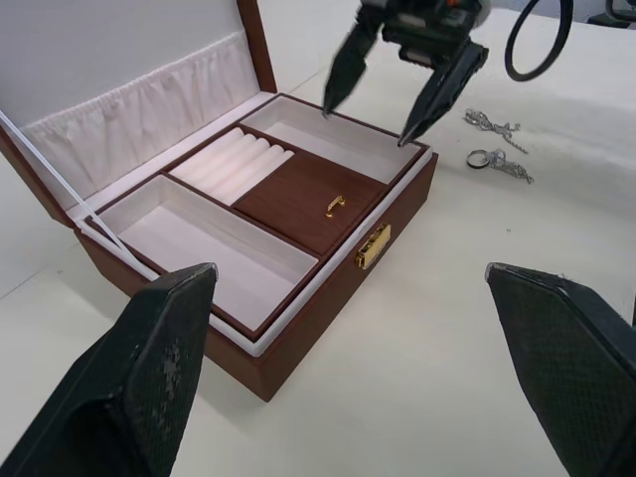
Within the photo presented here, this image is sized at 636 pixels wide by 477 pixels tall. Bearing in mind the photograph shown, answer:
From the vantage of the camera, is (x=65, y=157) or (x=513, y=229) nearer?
(x=65, y=157)

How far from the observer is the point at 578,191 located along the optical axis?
14.08 inches

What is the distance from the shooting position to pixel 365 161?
358mm

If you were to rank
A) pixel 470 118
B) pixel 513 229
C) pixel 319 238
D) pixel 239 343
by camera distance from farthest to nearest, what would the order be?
pixel 470 118 → pixel 513 229 → pixel 319 238 → pixel 239 343

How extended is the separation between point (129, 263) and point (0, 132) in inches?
4.09

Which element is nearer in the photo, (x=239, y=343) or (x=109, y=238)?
(x=239, y=343)

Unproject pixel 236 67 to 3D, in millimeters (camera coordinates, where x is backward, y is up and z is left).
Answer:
(-363, 157, 78)

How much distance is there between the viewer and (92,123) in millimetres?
273

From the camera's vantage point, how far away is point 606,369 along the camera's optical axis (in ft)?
0.199

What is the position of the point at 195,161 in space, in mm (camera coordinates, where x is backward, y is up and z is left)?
(-312, 59, 99)

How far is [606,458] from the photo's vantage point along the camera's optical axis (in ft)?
0.203

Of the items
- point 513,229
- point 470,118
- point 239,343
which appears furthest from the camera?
point 470,118

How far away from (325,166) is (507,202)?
173 mm

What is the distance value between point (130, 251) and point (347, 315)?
148mm

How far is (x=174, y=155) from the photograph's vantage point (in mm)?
322

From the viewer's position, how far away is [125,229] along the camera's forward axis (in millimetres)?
294

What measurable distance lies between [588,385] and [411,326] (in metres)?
0.208

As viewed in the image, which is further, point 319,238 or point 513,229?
point 513,229

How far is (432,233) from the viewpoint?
12.87 inches

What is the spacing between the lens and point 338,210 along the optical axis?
267 millimetres

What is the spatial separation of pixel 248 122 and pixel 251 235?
139mm

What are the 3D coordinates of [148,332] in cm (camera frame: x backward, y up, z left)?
(-6.4, -1.6, 2.8)

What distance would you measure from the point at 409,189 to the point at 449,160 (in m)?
0.126
